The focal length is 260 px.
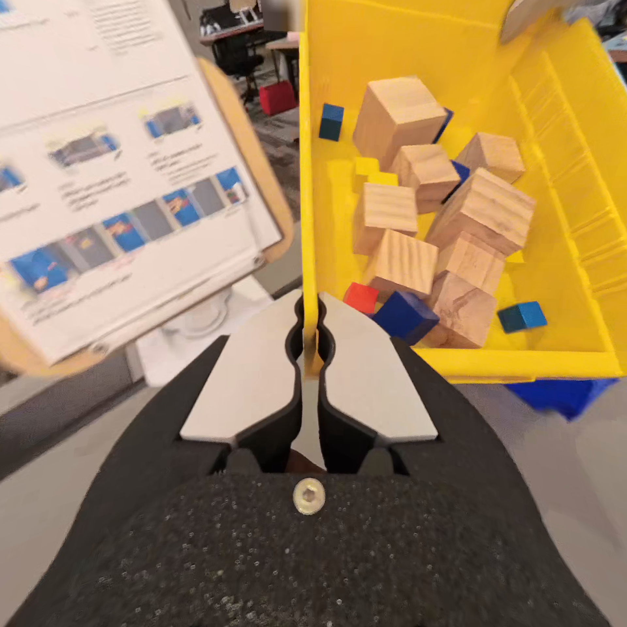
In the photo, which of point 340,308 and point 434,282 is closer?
point 340,308

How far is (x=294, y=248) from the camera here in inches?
21.80

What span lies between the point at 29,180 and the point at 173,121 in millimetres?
146

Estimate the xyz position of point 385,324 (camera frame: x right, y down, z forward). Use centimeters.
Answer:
(4.9, 0.8, 17.7)

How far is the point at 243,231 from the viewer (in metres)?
0.331

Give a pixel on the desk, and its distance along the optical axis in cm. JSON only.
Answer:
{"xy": [542, 475], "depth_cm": 25.7}

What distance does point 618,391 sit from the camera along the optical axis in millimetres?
293

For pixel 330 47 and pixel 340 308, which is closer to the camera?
pixel 340 308

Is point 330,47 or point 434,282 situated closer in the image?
point 434,282

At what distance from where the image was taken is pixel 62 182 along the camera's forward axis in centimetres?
25.4

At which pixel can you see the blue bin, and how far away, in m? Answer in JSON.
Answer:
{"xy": [559, 395], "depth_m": 0.254}

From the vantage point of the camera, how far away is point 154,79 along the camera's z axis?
271 mm

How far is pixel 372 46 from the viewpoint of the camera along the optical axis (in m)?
0.234

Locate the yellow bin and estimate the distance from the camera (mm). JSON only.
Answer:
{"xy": [424, 40], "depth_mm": 232}

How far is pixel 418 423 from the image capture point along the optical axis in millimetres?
66

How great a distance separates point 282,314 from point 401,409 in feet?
0.188

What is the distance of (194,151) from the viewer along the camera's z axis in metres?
0.296

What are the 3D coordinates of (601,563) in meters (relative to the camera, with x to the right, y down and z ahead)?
(0.236, 0.205, 0.216)

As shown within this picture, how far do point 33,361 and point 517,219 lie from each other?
1.472 ft

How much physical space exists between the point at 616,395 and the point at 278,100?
4.536 meters
